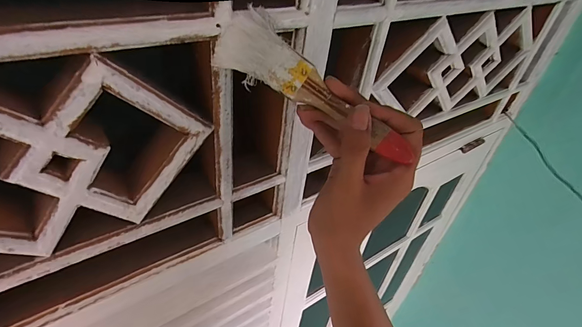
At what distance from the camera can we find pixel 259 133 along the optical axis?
0.368m

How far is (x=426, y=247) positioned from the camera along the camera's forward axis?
1054 mm

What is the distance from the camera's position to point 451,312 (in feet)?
4.052

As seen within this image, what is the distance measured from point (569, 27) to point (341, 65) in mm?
595

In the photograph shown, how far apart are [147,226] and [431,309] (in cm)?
130.8

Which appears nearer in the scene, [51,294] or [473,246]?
[51,294]

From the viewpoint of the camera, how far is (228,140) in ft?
0.997

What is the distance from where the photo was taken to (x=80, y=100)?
0.690 ft

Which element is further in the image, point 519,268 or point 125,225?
point 519,268

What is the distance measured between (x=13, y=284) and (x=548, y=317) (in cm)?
125.5

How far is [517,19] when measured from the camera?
1.748 ft

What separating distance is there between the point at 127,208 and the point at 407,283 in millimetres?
1164

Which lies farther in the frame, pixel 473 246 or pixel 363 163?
pixel 473 246

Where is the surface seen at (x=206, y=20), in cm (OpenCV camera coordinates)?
(-6.1, -10.3, 23.2)

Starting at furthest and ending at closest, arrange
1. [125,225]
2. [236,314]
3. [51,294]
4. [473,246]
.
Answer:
[473,246] > [236,314] > [51,294] > [125,225]

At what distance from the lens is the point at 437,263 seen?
1.238m

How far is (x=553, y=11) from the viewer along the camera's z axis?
60.1cm

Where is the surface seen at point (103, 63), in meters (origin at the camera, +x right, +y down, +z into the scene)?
(-0.124, -0.066, 0.210)

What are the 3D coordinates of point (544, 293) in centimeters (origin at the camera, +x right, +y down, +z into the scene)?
(72.2, 37.1, 93.8)

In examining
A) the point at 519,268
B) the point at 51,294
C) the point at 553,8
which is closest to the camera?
the point at 51,294

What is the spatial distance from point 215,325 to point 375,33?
0.464 m

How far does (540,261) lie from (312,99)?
0.989 m

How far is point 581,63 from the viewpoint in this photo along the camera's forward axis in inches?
26.34
